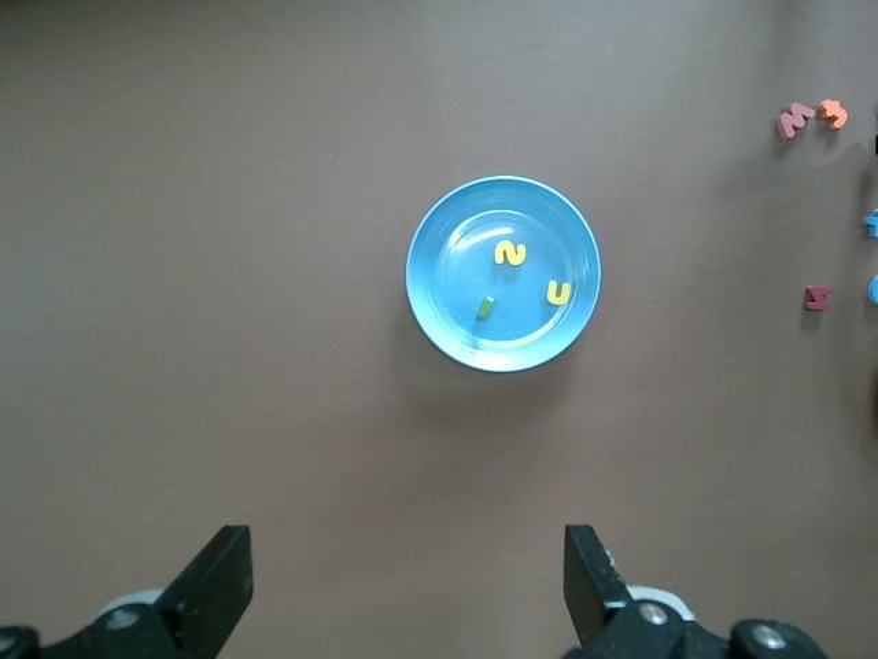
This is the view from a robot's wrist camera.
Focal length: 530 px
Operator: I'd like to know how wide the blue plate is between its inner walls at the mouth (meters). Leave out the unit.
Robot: 0.184
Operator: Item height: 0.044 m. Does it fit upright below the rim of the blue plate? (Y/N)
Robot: N
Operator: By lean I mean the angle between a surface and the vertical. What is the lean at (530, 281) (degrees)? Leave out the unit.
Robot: 89
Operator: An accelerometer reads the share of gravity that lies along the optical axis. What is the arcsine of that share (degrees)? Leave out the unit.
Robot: 85
